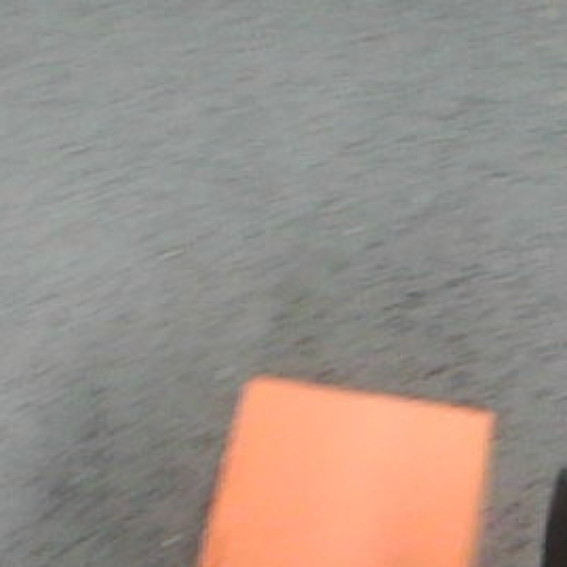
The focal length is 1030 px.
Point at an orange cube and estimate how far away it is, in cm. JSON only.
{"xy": [346, 530], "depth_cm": 24.3}
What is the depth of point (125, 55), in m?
0.41
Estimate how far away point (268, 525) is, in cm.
24.8
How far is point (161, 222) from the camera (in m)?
0.37
